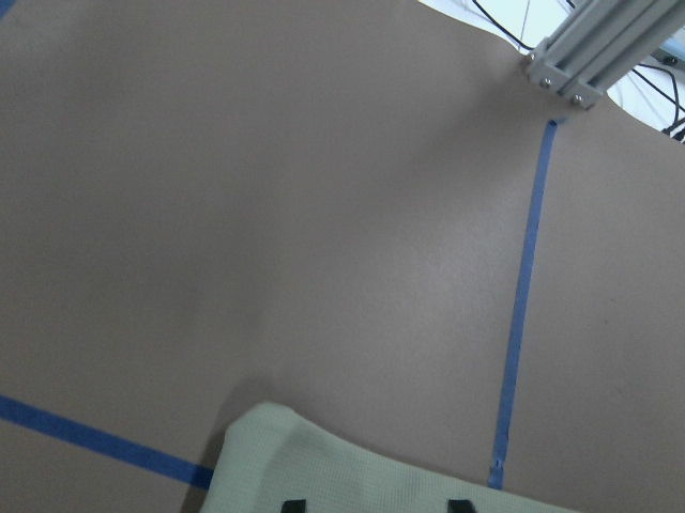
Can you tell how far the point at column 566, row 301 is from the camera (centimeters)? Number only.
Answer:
37.3
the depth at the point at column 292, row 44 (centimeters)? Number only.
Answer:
37.8
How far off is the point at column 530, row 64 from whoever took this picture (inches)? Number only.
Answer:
17.3
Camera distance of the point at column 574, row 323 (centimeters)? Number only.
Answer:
36.8
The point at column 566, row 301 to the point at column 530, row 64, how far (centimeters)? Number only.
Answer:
21.5
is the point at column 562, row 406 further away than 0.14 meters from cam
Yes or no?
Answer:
yes
